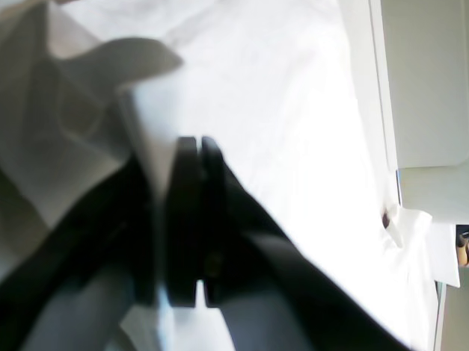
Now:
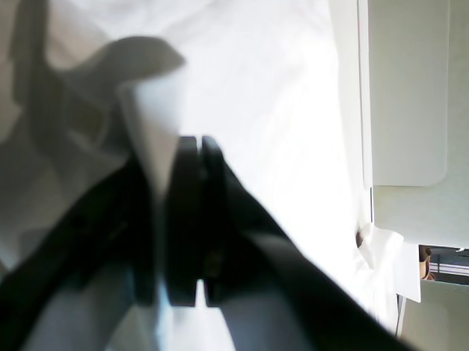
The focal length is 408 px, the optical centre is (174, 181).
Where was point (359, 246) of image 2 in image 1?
[386, 226]
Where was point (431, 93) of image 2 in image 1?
[450, 73]
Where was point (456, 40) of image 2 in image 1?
out of view
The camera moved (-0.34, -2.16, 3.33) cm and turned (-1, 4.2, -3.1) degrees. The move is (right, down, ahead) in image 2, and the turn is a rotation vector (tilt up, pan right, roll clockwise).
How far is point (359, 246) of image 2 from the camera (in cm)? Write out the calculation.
Match in image 1: (386, 226)
Lens distortion: small
With the camera's turn undone = (386, 226) rotated by (1, -4.2, 3.1) degrees = (347, 228)
Parallax in y = 228 − 246 = -18 px
Pixels from centre = 228 − 181 = 47 px
Depth = (focal length × move down − pixels from centre × move ahead) / parallax = (408 × (-2.16) − 47 × 3.33) / (-18) = (-881.28 − 156.51) / (-18) = -1037.79 / (-18) = 57.7 cm
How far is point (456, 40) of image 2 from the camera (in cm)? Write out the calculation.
Match in image 1: out of view, so can't triangulate
Depth by eye ≈ 52.1 cm
